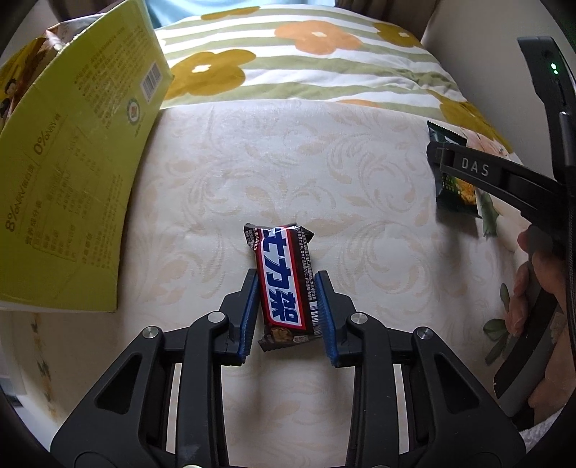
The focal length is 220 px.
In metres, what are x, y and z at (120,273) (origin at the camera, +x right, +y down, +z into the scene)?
(-0.128, 0.040, 0.131)

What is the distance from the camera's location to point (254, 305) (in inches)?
3.74

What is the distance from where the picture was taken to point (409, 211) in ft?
0.50

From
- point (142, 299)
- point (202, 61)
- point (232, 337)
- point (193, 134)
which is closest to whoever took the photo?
point (232, 337)

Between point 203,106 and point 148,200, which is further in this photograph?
point 203,106

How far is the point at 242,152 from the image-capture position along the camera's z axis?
6.51 inches

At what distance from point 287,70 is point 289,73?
0.072 feet

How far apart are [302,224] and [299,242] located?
34 mm

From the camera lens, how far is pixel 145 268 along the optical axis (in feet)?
0.44

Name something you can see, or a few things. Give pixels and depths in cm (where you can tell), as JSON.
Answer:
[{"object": "cream patterned cover", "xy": [306, 162], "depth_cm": 16.3}, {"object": "yellow-green carton", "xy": [72, 162]}, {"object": "brown chocolate bar", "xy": [279, 259], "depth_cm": 11.2}]

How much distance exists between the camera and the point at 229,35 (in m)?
0.55

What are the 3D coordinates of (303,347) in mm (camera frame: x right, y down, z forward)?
(9, 78, 121)

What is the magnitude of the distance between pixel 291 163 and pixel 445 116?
460 mm

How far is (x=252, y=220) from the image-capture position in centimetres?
14.8

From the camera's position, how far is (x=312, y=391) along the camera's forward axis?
0.11 meters

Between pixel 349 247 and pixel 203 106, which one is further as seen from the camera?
pixel 203 106

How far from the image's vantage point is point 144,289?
129 millimetres

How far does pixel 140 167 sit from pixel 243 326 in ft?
0.54
